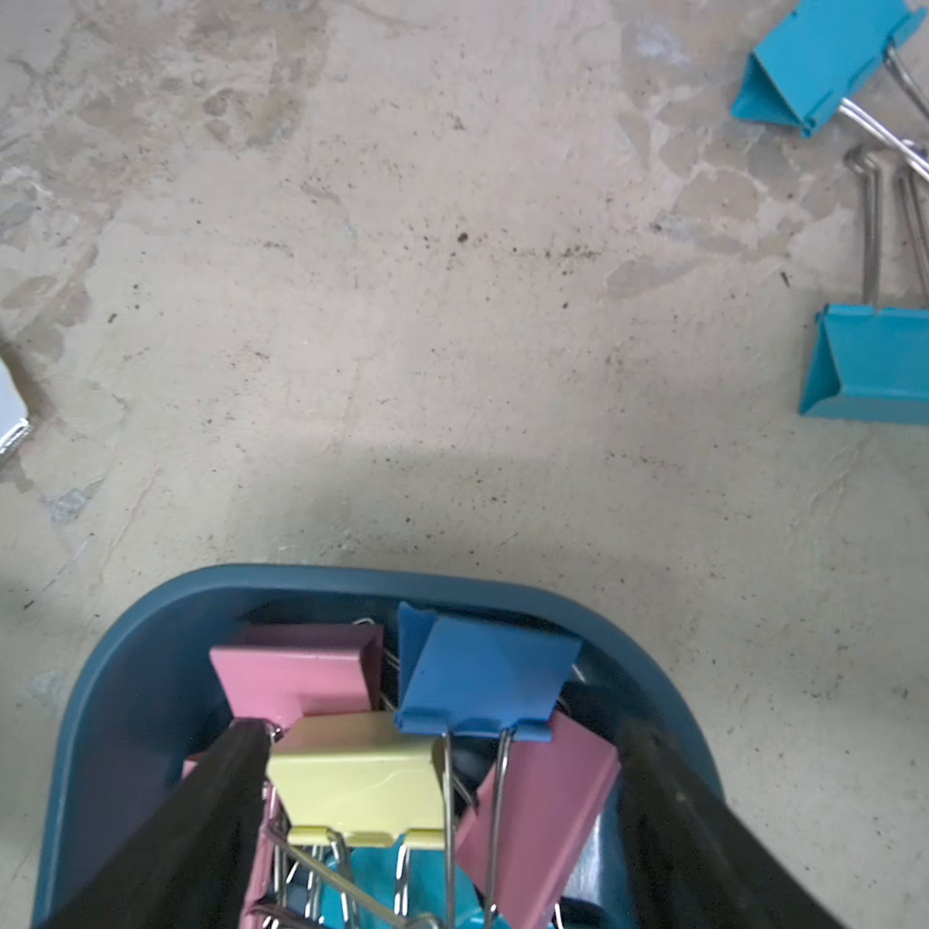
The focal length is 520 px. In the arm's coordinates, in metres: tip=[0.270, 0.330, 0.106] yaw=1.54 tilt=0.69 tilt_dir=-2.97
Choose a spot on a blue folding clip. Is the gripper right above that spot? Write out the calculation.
Blue folding clip: pixel (485, 677)
Going straight down, the gripper lands at: (474, 695)
Error right in the image ≈ 0.003 m
Error up in the image ≈ 0.005 m
Image right, in the arm's axes = (cos(yaw), sin(yaw)) = (cos(1.54), sin(1.54)) = (0.031, 1.000)
Image up, in the arm's axes = (-sin(yaw), cos(yaw)) = (-1.000, 0.031)
Move = error right × image right + error up × image up = 0.003 × (0.031, 1.000) + 0.005 × (-1.000, 0.031) = (-0.005, 0.003) m
New position = tip + move = (0.270, 0.330) + (-0.005, 0.003) = (0.265, 0.333) m
Distance to move = √((-0.005)² + 0.003²) = 0.006 m
Lined up (within 0.02 m)? 0.006 < 0.02, so yes
